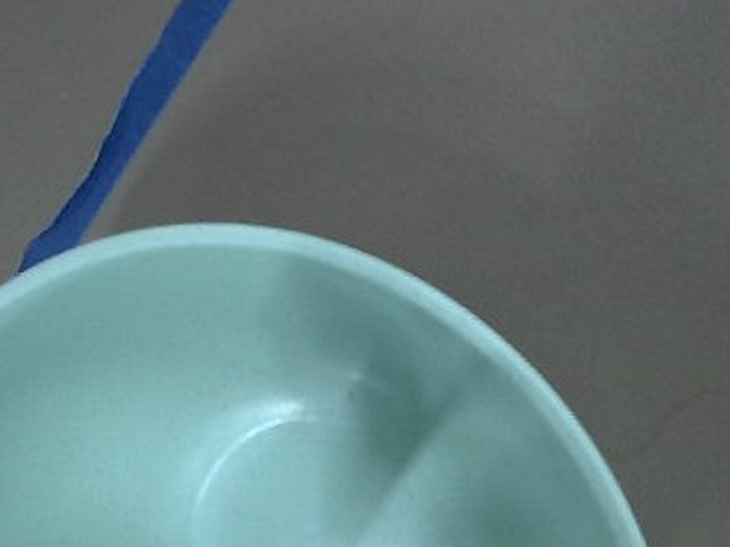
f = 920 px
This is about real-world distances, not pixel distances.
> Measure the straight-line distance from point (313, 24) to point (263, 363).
My estimate is 0.071 m.
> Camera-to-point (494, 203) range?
Looks like 0.184 m.
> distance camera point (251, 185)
Depth: 0.197 m.
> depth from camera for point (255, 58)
I'd estimate 0.195 m.
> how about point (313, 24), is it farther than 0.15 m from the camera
yes
